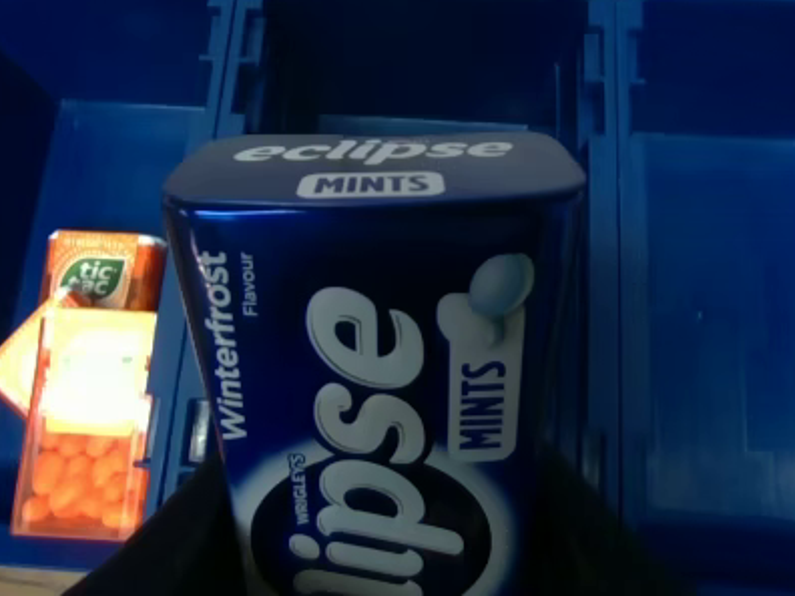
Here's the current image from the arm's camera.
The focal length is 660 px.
(1) Is the orange translucent candy box @ (85, 416) on the left or right of the gripper as seen in the photo?
Solution: Left
(2) The blue mint tin @ (376, 374) — depth?
Solution: 6.1 cm
(3) find the forward offset of the orange translucent candy box @ (85, 416) from the fingertips along the gripper's axis
Solution: 6.4 cm
(4) Which way, and how far, should the hand shift sideways to be centered on the glossy dark-blue mint tin @ (366, 416)?
Solution: Left by 0.3 cm
